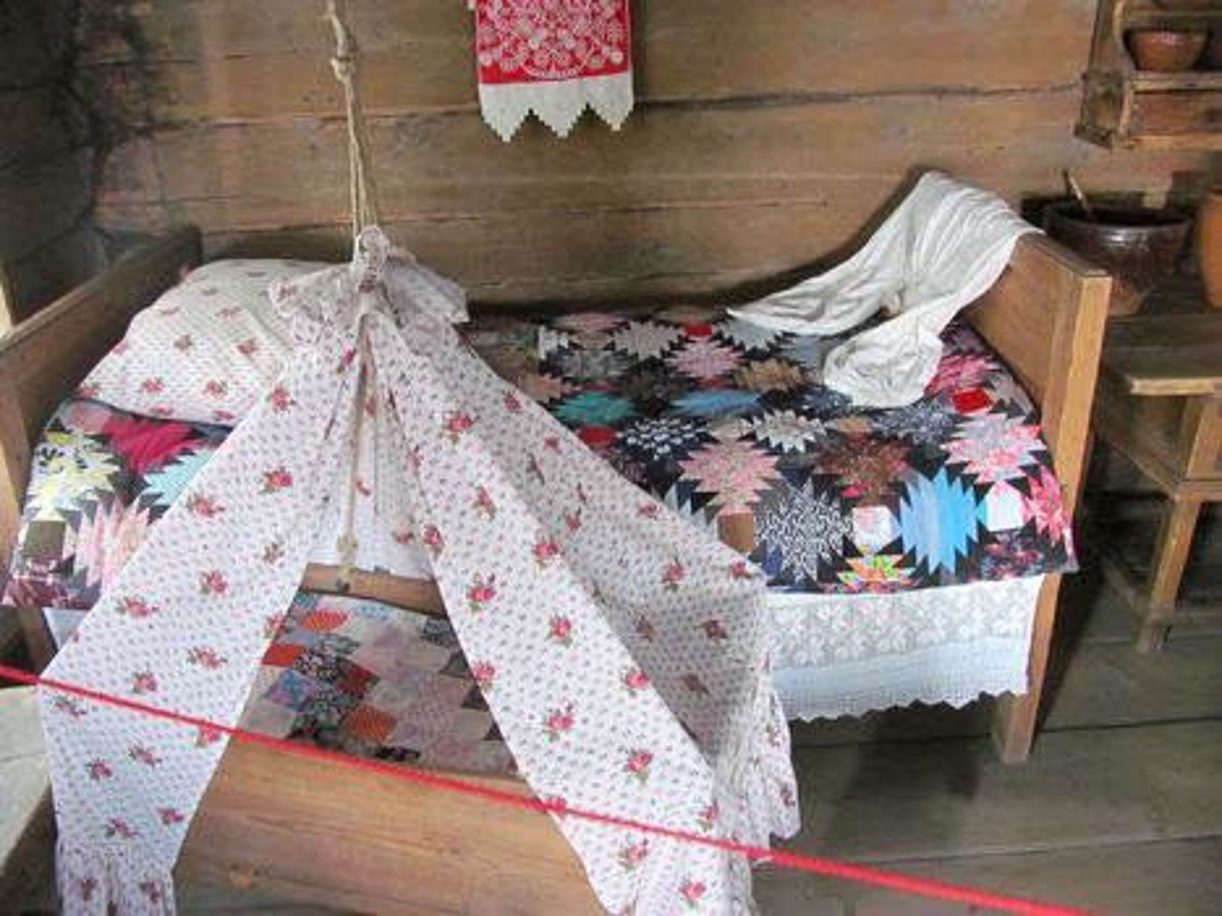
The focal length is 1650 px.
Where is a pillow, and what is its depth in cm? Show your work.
Location: (202, 346)
Opposite edges: (111, 404), (328, 265)
Size in the image = √((328 − 111)² + (404 − 265)²) = 258 px
Physical size ≈ 47.2 cm
Distance = focal length × physical size / size in the image = 1650 × 47.2 / 258 = 301.9 cm
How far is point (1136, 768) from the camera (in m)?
3.117
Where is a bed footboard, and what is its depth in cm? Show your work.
Location: (1063, 388)
Opposite edges: (1021, 760), (1053, 242)
Size in the image = √((1053 − 1021)² + (760 − 242)²) = 519 px
Physical size ≈ 91.7 cm
Distance = focal length × physical size / size in the image = 1650 × 91.7 / 519 = 291.5 cm
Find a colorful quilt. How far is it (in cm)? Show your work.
Location: (804, 446)
Opposite edges: (469, 336), (1066, 529)
Size in the image = √((1066 − 469)² + (529 − 336)²) = 627 px
Physical size ≈ 112.0 cm
Distance = focal length × physical size / size in the image = 1650 × 112.0 / 627 = 294.7 cm
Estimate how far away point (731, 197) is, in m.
3.747
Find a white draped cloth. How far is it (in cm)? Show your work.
Location: (904, 289)
Opposite edges: (822, 378), (1003, 202)
Size in the image = √((1003 − 822)² + (378 − 202)²) = 252 px
Physical size ≈ 50.8 cm
Distance = focal length × physical size / size in the image = 1650 × 50.8 / 252 = 332.6 cm
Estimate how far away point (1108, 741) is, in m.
3.188
